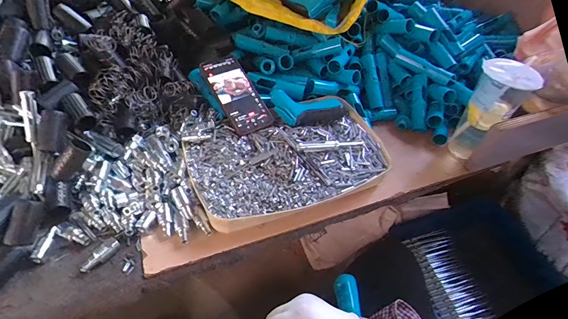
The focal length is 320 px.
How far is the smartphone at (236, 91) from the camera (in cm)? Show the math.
Edge pixels: (215, 60), (258, 130)
Real size across the line of sight ≈ 15.7 cm
Apparent size = √((258 − 215)² + (130 − 60)²) = 82 px
Depth = focal length × real size ÷ apparent size = 320 × 15.7 ÷ 82 = 61.3 cm
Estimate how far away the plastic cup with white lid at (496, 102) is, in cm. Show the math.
Edge pixels: (448, 150), (533, 68)
Real size across the line of sight ≈ 23.7 cm
Apparent size = √((533 − 448)² + (150 − 68)²) = 118 px
Depth = focal length × real size ÷ apparent size = 320 × 23.7 ÷ 118 = 64.3 cm
